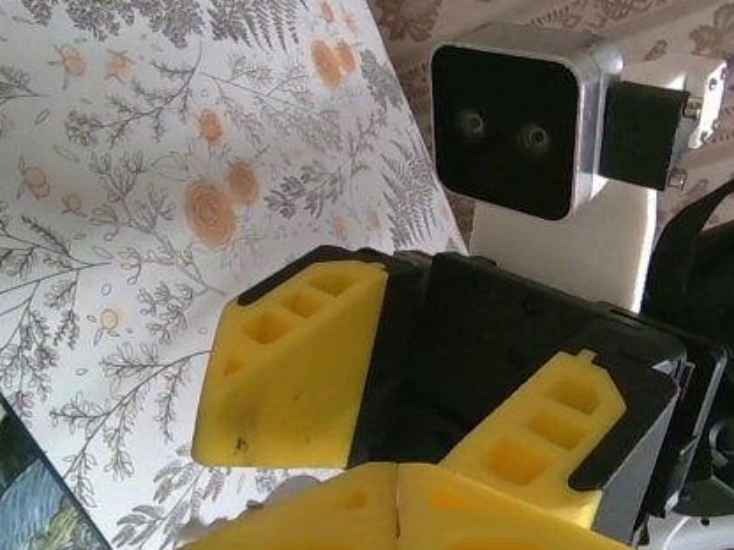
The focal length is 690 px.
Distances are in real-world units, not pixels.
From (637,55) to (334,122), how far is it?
0.306m

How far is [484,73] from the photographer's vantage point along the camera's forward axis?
0.519 ft

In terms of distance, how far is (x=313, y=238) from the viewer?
47.3cm

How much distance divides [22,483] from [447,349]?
11.9 centimetres

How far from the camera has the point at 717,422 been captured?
10.01 inches

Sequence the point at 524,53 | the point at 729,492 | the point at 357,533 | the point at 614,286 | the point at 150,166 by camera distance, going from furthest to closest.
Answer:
the point at 150,166, the point at 729,492, the point at 614,286, the point at 524,53, the point at 357,533

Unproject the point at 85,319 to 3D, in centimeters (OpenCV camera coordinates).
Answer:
(-12.2, 1.9, 30.2)

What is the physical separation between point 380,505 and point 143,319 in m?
0.273

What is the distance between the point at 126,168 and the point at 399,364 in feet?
0.687

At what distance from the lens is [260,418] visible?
0.497 ft

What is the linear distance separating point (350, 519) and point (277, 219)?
376 millimetres

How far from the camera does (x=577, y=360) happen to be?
14.9 cm

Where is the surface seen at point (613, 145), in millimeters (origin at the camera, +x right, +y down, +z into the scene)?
(58, -30, 158)

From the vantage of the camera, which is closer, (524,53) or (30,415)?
(524,53)

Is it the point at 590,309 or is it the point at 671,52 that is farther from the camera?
the point at 671,52

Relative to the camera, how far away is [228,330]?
0.157 m

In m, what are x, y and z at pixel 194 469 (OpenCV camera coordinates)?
(-0.083, 0.093, 0.336)

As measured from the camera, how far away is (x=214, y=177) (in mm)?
397

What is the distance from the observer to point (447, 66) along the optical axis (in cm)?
16.4

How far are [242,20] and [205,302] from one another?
0.684ft

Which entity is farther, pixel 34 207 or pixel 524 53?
pixel 34 207

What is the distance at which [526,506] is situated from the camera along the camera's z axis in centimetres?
7.8

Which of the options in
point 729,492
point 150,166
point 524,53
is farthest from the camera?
point 150,166
